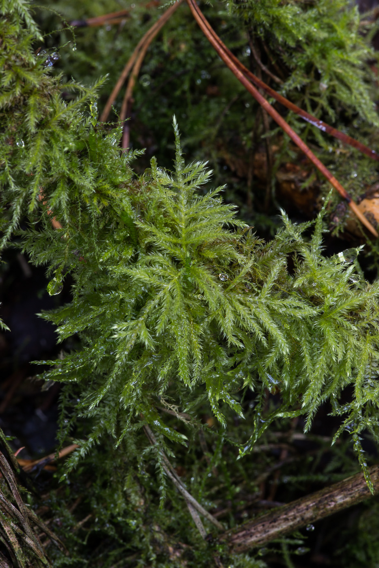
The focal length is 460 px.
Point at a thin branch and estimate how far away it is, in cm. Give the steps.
Pixel: (180, 483)
Endpoints: (143, 427), (219, 530)
Size in the image = sqrt((219 - 143)^2 + (530 - 427)^2) = 128 px
True size: about 2.6 cm
Distance from the camera = focal length * true size / size in the image = 460 * 2.6 / 128 = 9.3 cm
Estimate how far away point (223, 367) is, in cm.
8.4
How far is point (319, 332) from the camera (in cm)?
8.3
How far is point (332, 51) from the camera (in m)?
0.112
